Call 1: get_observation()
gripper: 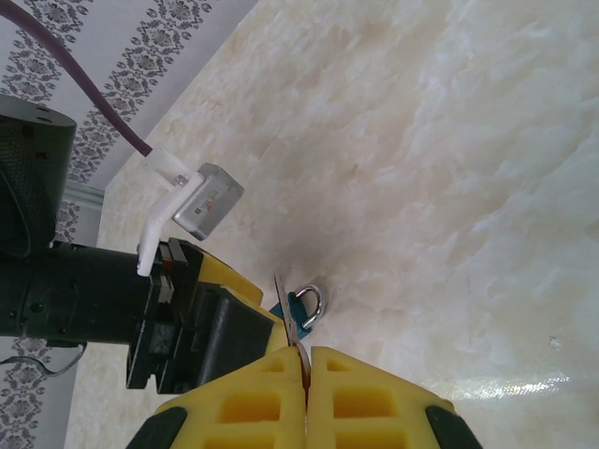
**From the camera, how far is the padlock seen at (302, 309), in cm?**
Roughly 30.0 centimetres.

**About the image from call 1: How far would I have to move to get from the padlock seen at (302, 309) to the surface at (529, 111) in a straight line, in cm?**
Roughly 20.7 centimetres.

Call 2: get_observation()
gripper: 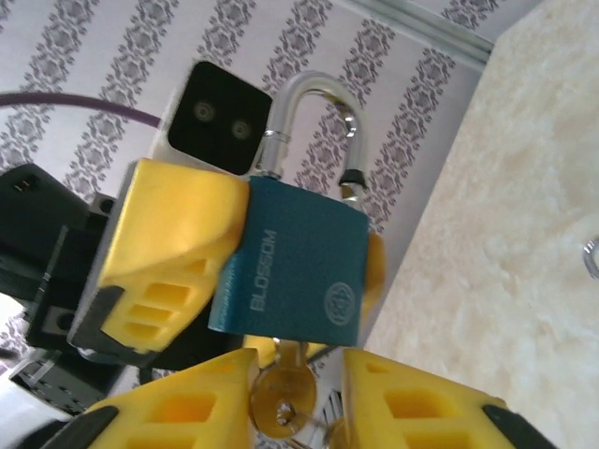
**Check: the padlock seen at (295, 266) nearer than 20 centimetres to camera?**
Yes.

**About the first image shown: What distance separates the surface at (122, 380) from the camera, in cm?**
Roughly 54.3 centimetres.

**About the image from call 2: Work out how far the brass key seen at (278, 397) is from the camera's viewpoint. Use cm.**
Roughly 8.2 centimetres.

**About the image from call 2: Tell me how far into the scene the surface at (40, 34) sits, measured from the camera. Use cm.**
Roughly 68.4 centimetres.

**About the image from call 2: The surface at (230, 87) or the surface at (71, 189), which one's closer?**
The surface at (230, 87).

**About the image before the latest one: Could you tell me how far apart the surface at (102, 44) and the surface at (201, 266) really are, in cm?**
Roughly 49.8 centimetres.

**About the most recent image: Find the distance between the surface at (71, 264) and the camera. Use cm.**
Roughly 12.9 centimetres.

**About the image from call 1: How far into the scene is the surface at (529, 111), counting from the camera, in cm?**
Roughly 21.0 centimetres.

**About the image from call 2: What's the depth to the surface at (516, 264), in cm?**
Roughly 36.0 centimetres.

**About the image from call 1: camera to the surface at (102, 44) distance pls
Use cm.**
Roughly 57.4 centimetres.

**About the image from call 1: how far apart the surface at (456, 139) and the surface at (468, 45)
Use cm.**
Roughly 6.9 centimetres.

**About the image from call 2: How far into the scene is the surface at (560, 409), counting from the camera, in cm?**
Roughly 25.3 centimetres.

